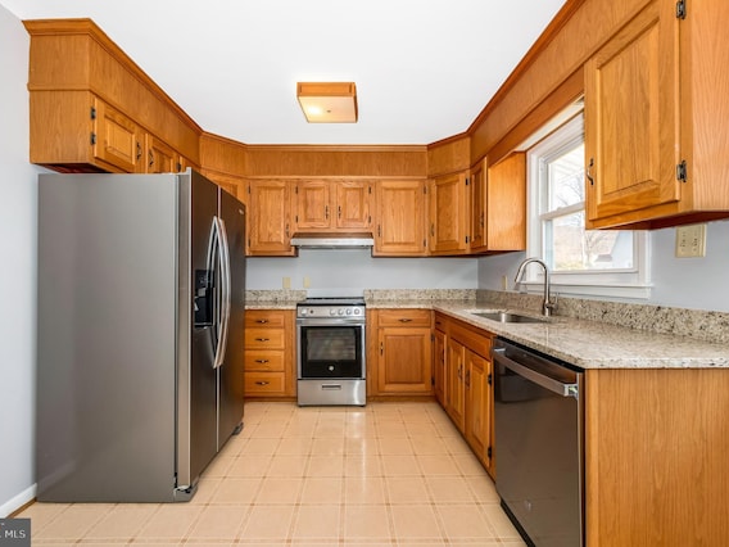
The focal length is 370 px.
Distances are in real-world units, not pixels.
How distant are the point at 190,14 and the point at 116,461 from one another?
2.23 metres

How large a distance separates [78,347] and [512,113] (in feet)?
9.22

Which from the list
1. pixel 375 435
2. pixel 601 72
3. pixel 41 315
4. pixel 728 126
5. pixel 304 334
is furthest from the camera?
pixel 304 334

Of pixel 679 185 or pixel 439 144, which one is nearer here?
pixel 679 185

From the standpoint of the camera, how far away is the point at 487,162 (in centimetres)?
290

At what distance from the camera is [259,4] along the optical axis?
172 centimetres

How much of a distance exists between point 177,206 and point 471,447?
7.33 ft

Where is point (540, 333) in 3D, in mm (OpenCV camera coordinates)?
(769, 261, 1668)

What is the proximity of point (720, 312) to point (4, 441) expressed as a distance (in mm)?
3054

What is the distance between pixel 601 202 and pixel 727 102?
1.48ft

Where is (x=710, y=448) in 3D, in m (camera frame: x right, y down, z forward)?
(1.03, 0.52, 1.16)

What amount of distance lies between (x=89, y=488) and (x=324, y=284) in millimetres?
2466

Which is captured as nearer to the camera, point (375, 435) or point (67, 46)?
point (67, 46)

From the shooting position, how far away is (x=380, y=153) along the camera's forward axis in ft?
11.8

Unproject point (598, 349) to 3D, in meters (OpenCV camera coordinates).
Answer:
(0.78, 0.25, 1.28)

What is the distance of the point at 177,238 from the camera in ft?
6.24

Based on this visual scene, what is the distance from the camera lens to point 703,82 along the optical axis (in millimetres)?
1133

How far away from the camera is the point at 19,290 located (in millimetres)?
1810

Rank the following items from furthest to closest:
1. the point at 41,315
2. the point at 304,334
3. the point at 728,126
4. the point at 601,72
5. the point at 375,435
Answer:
1. the point at 304,334
2. the point at 375,435
3. the point at 41,315
4. the point at 601,72
5. the point at 728,126

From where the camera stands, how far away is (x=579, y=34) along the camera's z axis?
5.45 feet

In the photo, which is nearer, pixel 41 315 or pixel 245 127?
pixel 41 315

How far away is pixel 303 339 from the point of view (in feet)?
10.9

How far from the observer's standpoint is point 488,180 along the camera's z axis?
2903 mm
